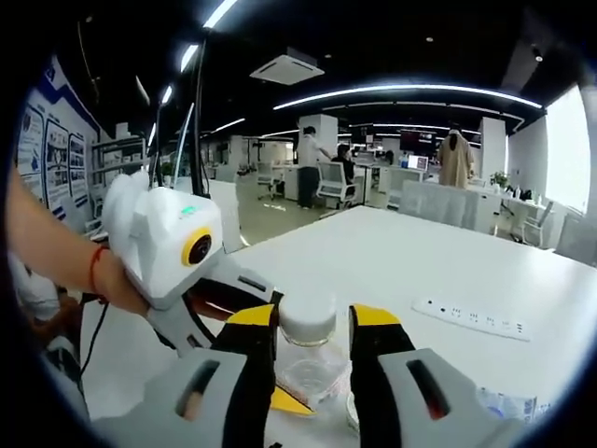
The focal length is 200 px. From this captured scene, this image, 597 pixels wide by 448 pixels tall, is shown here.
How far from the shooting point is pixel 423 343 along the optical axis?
0.217 metres

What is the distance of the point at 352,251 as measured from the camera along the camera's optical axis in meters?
0.529

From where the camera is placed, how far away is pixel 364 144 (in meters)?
3.246

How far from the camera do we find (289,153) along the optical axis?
5.043m

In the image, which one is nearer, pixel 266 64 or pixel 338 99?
pixel 266 64

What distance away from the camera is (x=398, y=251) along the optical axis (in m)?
0.516

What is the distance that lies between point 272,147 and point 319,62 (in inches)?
111.44

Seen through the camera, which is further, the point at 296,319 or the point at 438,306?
the point at 438,306

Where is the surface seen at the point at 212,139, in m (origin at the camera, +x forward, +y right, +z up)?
(4.725, -2.694, 2.153)

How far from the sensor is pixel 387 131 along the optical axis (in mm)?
4887

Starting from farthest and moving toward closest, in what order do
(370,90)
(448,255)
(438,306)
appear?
(370,90), (448,255), (438,306)

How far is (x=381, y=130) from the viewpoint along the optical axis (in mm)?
4954

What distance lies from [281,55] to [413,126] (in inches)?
166.52

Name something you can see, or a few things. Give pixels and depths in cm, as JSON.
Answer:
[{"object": "white cap", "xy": [307, 316], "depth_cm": 9.0}]

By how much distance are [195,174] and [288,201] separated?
3891mm

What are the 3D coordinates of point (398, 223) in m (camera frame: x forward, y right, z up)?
(0.750, 0.369, -0.028)

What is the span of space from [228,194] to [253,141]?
12.403ft

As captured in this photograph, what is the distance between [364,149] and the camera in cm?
334.4
